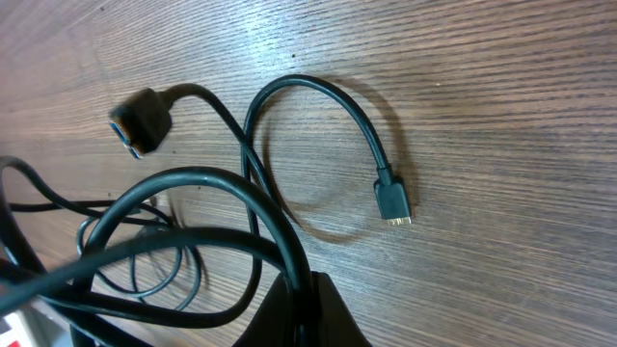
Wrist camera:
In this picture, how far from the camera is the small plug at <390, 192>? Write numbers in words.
Sixteen centimetres
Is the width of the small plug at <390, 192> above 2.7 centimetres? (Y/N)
N
